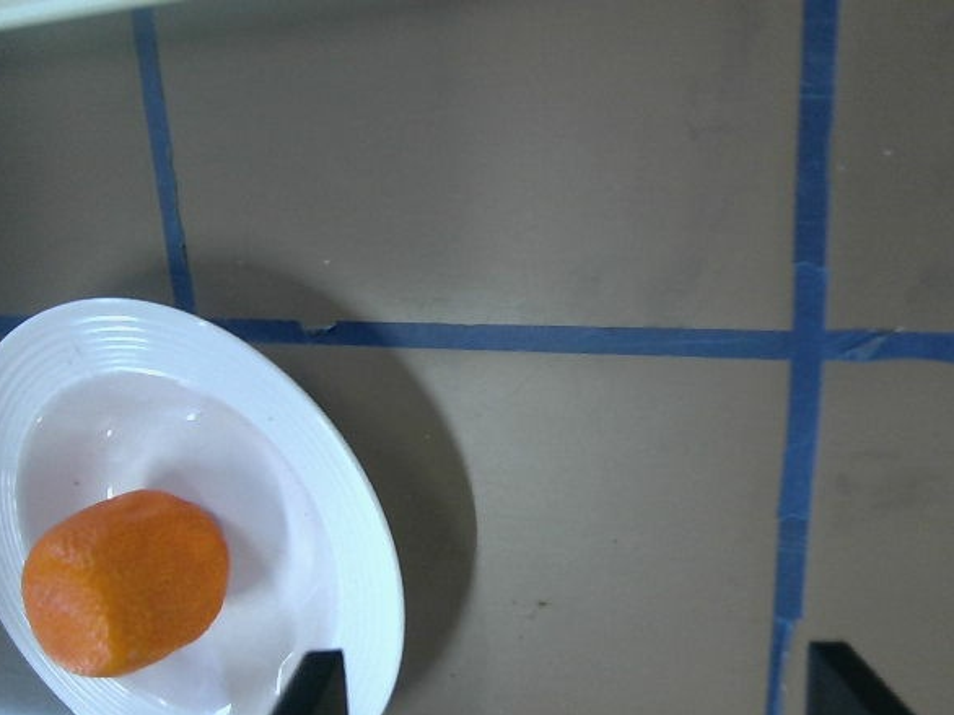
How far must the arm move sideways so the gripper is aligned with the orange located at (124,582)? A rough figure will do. 16 centimeters to the left
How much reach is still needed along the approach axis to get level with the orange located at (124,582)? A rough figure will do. ~12 centimeters
